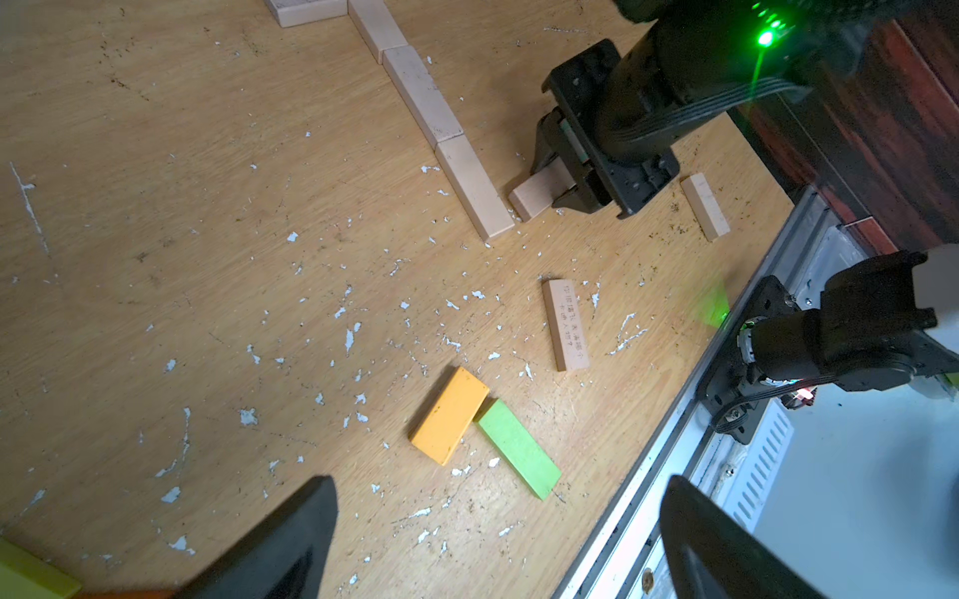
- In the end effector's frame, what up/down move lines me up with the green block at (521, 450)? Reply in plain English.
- It's 4.7 inches down in the gripper's frame.
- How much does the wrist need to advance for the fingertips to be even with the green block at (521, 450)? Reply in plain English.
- About 4.6 inches.
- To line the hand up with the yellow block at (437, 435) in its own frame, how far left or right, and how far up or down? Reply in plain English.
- Go 1.5 inches left and 3.7 inches down.
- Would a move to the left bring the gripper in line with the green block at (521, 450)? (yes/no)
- no
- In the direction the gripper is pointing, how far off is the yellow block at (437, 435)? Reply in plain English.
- 4.2 inches forward.
